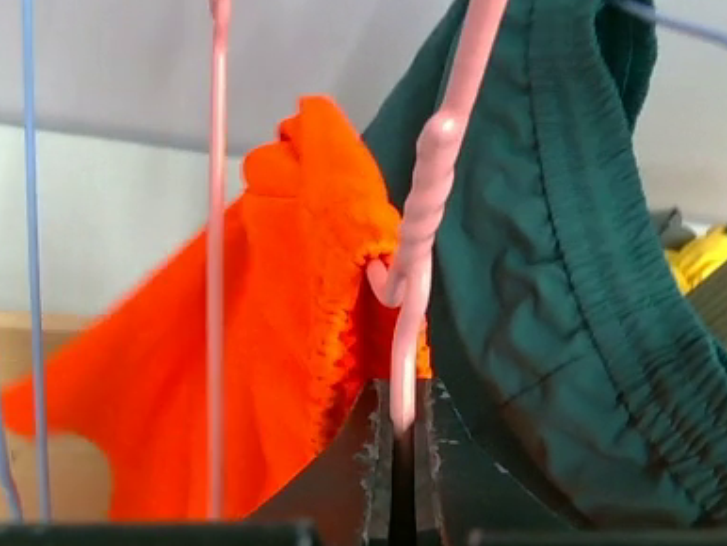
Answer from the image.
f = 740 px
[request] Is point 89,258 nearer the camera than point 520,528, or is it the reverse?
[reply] point 520,528
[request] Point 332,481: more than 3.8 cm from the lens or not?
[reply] yes
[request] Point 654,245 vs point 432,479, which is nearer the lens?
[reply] point 432,479
